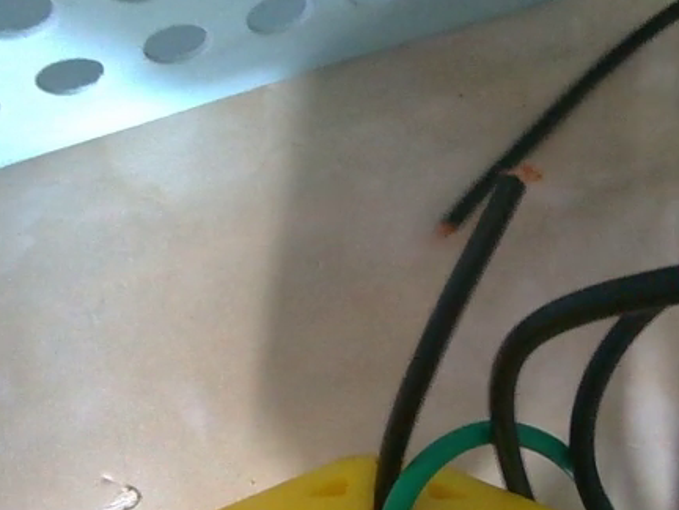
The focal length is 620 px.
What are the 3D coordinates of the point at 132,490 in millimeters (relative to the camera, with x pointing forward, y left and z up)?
(96, 31, -36)

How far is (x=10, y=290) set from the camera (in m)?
0.104

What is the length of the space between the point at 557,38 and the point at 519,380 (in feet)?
0.206

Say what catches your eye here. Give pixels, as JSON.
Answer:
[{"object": "green strands", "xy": [440, 452]}]

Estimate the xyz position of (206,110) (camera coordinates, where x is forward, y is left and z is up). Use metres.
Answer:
(0.110, 0.023, 0.025)

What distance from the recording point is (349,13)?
96 millimetres

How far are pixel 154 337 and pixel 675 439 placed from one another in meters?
0.085

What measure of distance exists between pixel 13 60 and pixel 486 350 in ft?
0.255

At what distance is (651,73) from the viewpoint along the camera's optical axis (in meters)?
0.110

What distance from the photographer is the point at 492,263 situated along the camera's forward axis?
4.04 inches

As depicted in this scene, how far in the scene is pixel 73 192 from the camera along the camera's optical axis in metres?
0.107

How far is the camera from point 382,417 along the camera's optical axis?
97 mm

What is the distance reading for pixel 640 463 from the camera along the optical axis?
94 millimetres

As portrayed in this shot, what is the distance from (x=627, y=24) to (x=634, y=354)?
0.062 metres

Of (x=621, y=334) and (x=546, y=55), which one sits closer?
(x=621, y=334)

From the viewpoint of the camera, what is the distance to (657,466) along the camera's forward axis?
9.4 cm

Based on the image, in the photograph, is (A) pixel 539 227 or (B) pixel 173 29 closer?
(B) pixel 173 29
